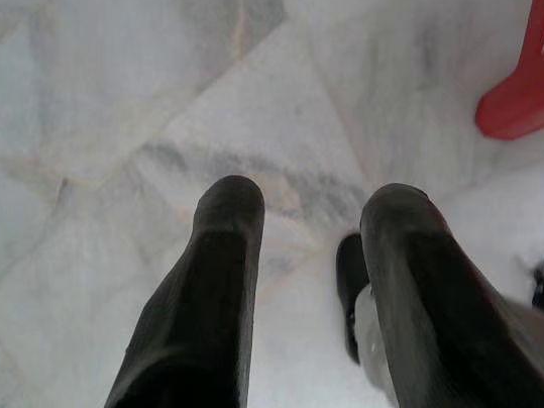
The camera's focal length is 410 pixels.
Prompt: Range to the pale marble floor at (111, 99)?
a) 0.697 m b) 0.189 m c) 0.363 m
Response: a

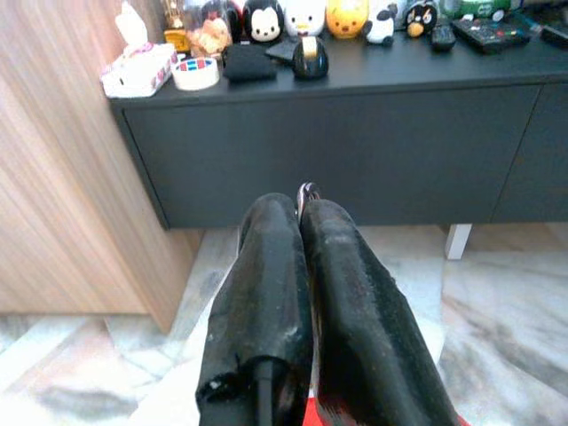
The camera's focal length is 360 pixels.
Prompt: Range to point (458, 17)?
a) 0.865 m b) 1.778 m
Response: a

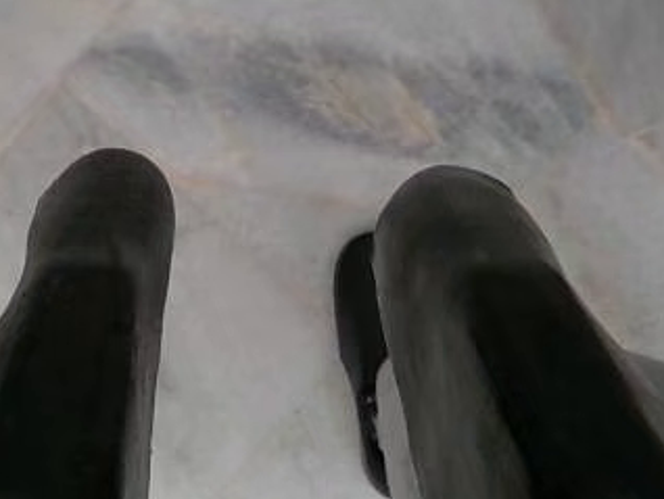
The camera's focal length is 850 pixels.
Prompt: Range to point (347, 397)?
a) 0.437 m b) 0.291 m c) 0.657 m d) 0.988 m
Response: c

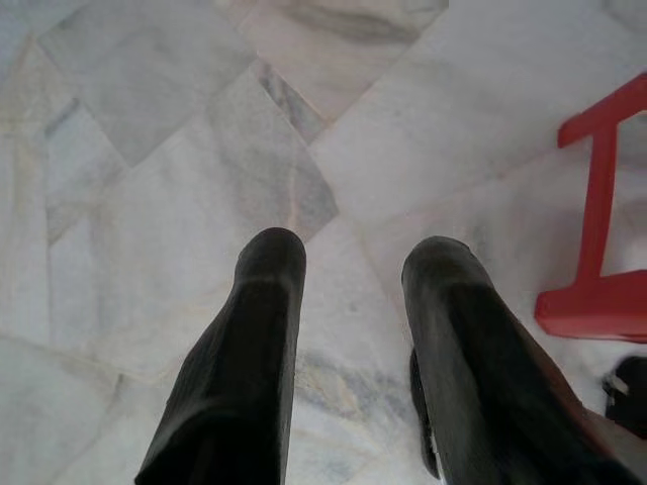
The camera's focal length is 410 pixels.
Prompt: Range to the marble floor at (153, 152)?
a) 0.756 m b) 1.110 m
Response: a

